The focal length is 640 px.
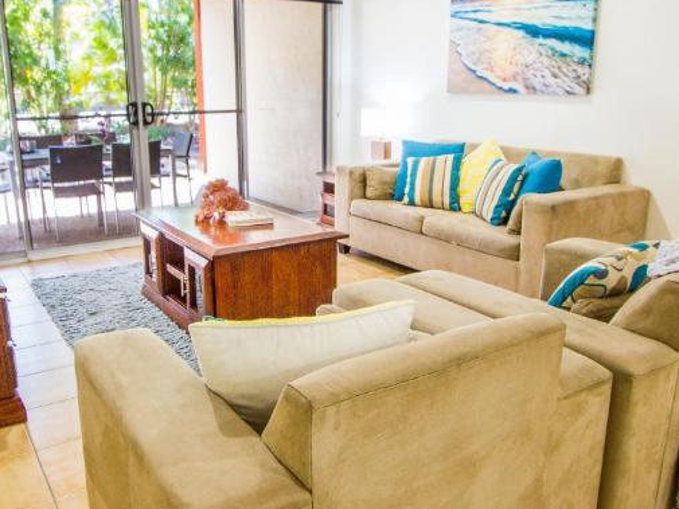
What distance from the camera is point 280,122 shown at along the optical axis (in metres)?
6.09

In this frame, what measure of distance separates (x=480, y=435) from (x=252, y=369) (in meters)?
0.46

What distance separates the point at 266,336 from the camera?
1264 mm

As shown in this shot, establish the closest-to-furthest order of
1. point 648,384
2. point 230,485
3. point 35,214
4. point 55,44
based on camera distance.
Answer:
point 230,485
point 648,384
point 55,44
point 35,214

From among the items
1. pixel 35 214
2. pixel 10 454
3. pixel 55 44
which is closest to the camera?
pixel 10 454

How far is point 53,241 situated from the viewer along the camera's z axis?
16.4ft

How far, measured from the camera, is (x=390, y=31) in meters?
5.43

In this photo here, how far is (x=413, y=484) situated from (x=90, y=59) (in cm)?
454

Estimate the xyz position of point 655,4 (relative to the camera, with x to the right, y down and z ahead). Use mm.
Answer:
(1743, -1386, 3582)

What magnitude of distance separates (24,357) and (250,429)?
2.30 meters

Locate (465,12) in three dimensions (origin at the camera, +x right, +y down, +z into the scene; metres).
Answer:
(0.91, -1.75, 4.63)

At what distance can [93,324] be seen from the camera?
3413 mm

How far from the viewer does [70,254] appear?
4848mm

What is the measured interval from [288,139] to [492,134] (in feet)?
7.29

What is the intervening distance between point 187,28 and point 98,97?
988mm

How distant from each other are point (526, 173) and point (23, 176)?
3.51 meters

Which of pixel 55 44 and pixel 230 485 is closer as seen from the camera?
pixel 230 485

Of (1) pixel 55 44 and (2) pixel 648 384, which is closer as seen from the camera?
(2) pixel 648 384

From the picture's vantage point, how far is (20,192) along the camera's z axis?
4627 mm

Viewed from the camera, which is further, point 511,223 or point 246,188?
point 246,188

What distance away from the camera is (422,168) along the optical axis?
444 centimetres

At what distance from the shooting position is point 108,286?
4.05 metres

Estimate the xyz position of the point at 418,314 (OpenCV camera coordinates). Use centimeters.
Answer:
(22, 17, 177)
